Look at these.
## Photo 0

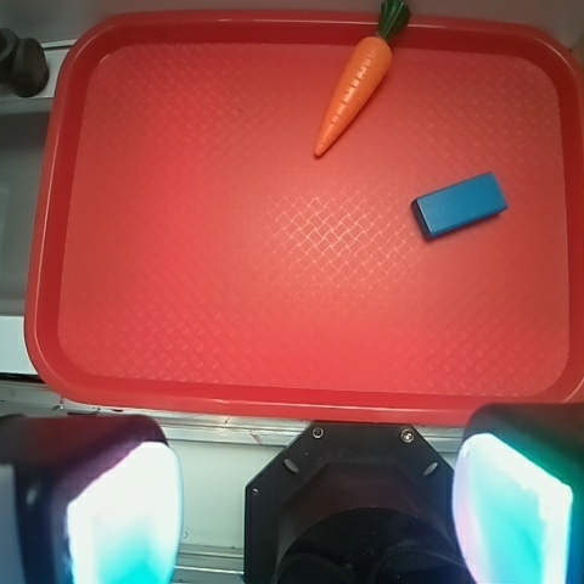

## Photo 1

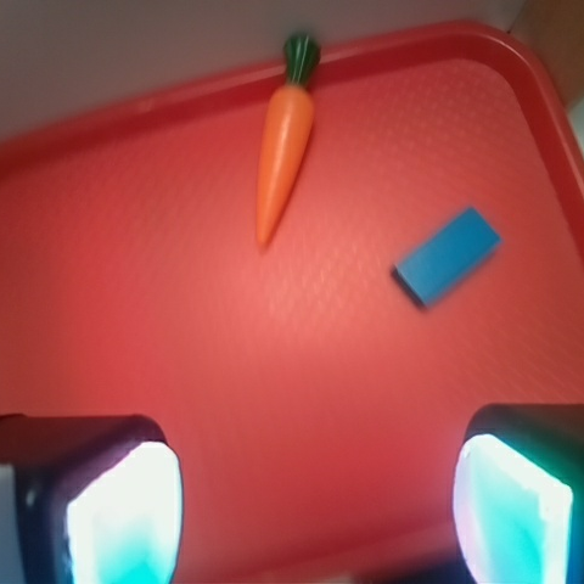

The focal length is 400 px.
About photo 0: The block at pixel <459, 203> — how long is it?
Around 7.0 cm, longest side.
